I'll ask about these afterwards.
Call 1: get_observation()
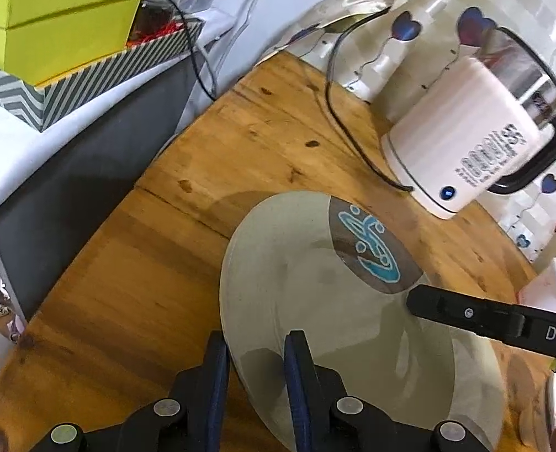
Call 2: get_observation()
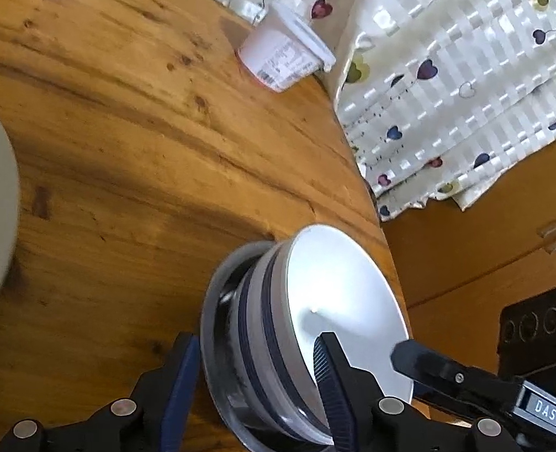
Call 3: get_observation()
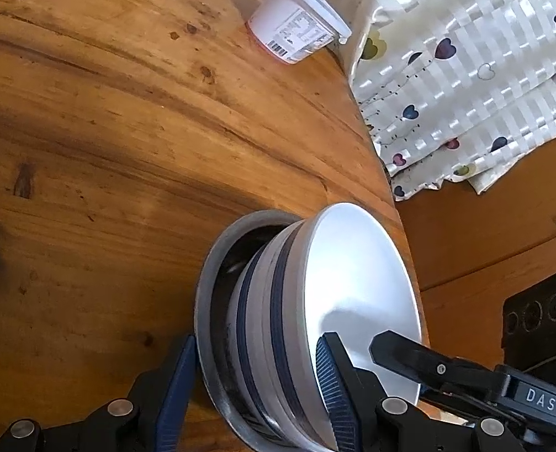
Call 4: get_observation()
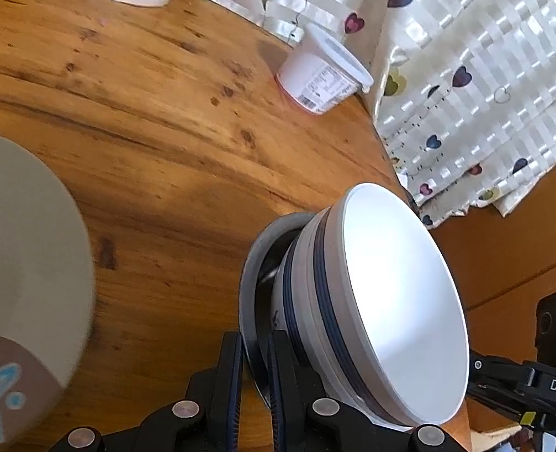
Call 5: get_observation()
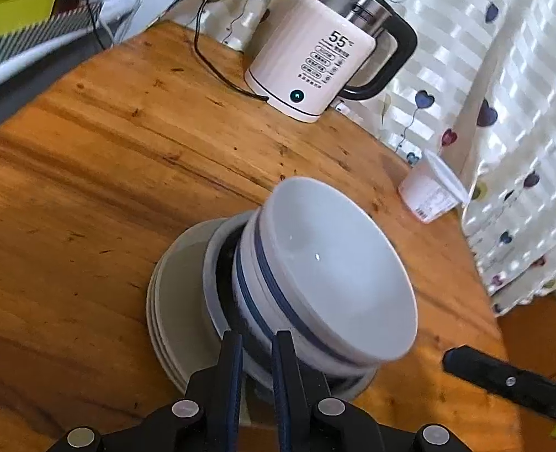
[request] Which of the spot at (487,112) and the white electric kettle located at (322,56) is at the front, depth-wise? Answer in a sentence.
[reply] Of the two, the spot at (487,112) and the white electric kettle located at (322,56), the one nearest the camera is the white electric kettle located at (322,56).
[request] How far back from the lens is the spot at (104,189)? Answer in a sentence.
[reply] The estimated depth of the spot at (104,189) from the camera is 23.8cm.
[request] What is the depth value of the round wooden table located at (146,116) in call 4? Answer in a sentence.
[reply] The round wooden table located at (146,116) in call 4 appears at a camera distance of 24.4cm.
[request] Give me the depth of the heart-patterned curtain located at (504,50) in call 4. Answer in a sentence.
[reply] The distance from the camera to the heart-patterned curtain located at (504,50) in call 4 is 64.2cm.
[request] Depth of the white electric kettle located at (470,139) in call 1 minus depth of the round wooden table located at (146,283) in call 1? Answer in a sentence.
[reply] Relative to the round wooden table located at (146,283) in call 1, the white electric kettle located at (470,139) in call 1 is further back by 15.7cm.
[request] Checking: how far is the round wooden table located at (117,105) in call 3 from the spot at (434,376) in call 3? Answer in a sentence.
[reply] The distance separating the round wooden table located at (117,105) in call 3 and the spot at (434,376) in call 3 is roughly 23.5cm.
